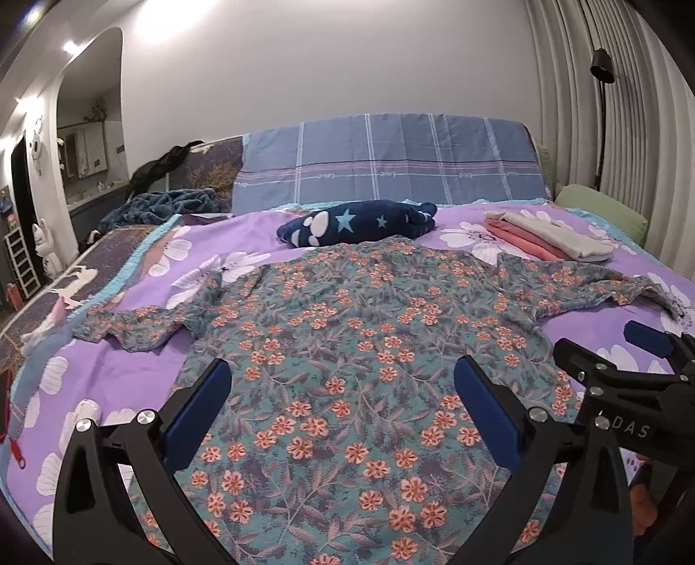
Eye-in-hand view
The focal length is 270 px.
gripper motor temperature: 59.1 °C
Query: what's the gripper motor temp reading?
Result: 59.1 °C
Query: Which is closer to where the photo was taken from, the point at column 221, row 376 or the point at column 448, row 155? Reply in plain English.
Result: The point at column 221, row 376 sits closer.
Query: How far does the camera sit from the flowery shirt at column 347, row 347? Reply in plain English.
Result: Looks like 28.1 centimetres.
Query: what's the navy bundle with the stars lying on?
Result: It's lying on the purple flowered bedspread.
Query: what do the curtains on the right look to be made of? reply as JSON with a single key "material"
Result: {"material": "fabric"}
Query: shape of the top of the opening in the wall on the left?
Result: rounded, like an arch
